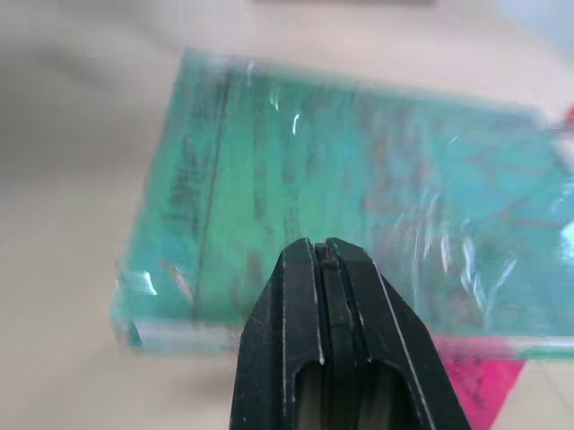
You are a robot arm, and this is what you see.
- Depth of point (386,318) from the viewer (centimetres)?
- Maybe 6.4 cm.
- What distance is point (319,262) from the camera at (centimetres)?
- Approximately 7.9 cm.
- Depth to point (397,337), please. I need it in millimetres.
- The camera is 61 mm from point (397,337).
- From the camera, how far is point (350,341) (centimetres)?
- Roughly 6.1 cm.
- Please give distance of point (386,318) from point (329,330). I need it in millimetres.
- They're about 11 mm apart.
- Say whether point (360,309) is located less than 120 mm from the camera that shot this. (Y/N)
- Y.
